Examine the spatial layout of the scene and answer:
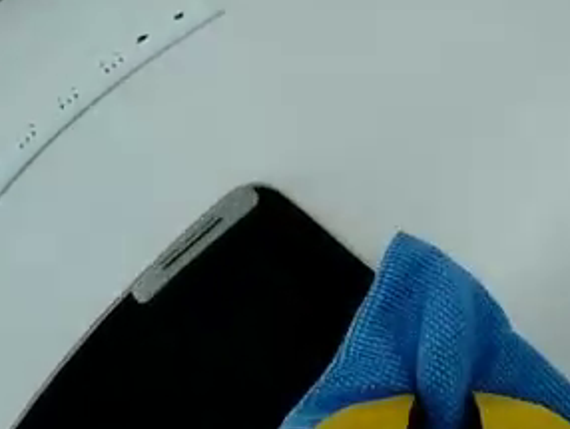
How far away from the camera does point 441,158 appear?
0.182 metres

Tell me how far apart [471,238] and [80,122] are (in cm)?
25.9

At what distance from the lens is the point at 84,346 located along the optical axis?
0.174 m

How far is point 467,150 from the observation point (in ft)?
0.591

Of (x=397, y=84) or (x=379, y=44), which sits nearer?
(x=397, y=84)

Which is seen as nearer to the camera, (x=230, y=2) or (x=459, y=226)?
(x=459, y=226)

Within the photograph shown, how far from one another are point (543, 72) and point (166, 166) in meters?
0.216

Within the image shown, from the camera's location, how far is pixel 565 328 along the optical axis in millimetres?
128

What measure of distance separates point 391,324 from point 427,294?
14 mm

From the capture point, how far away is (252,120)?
22.2cm

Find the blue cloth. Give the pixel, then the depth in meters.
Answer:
[439, 352], 0.106 meters

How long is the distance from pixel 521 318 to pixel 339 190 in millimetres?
94

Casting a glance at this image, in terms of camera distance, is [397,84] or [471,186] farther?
[397,84]

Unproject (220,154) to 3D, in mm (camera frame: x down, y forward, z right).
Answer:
(-30, 215, -34)

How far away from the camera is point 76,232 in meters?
0.215

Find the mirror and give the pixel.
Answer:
(182, 392)

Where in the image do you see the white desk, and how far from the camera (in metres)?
(569, 102), 0.181 metres

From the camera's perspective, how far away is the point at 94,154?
245 mm

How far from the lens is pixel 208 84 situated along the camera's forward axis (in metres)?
0.249

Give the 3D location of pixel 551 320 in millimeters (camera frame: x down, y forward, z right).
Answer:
(41, 131, 97)
